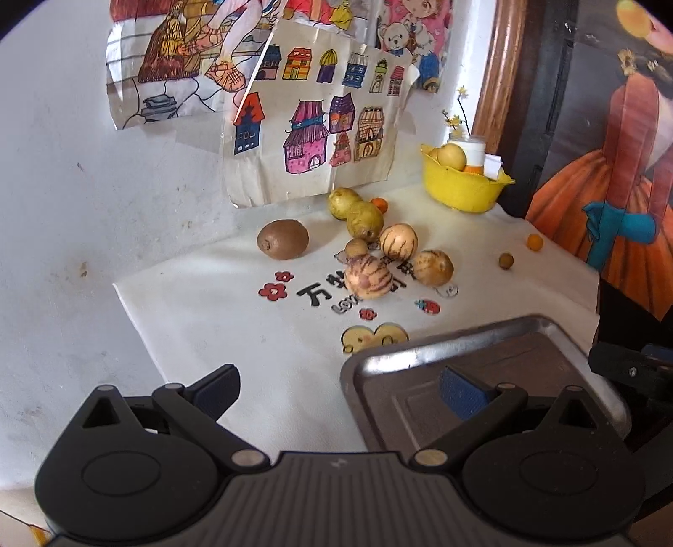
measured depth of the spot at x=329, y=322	315 mm.
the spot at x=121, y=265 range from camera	309 mm.
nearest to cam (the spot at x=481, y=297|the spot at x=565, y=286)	The spot at x=481, y=297.
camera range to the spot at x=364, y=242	409 mm.
